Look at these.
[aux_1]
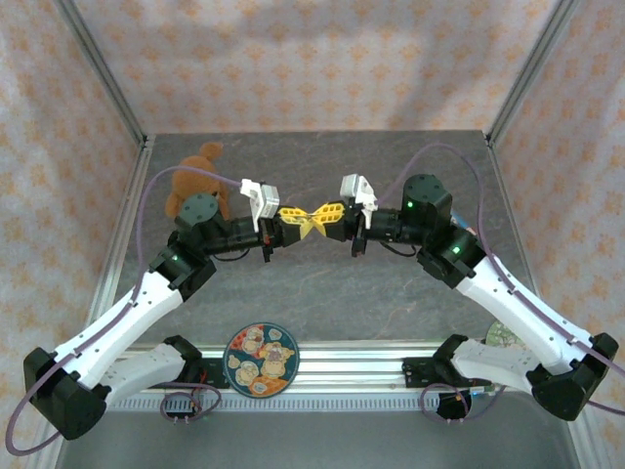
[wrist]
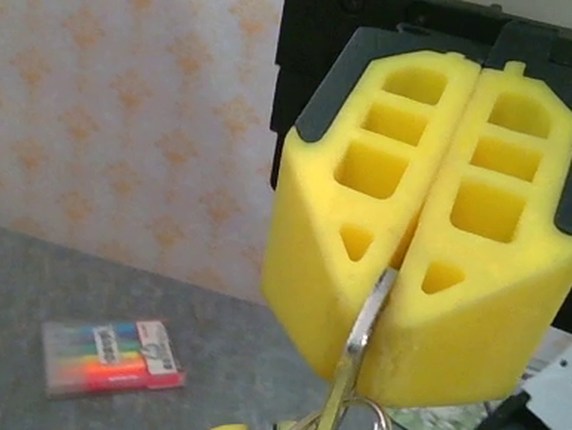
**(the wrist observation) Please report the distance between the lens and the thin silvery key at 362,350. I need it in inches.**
3.0 inches

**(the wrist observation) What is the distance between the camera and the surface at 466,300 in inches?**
3.1 inches

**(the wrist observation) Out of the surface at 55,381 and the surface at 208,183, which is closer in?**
the surface at 55,381

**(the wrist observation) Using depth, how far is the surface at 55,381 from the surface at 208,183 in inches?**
13.0 inches

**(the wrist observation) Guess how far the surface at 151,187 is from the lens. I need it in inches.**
31.3 inches

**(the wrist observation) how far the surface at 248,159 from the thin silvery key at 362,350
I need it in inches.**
27.0 inches

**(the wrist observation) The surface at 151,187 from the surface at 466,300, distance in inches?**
29.4 inches

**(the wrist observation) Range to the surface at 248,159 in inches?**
29.7 inches

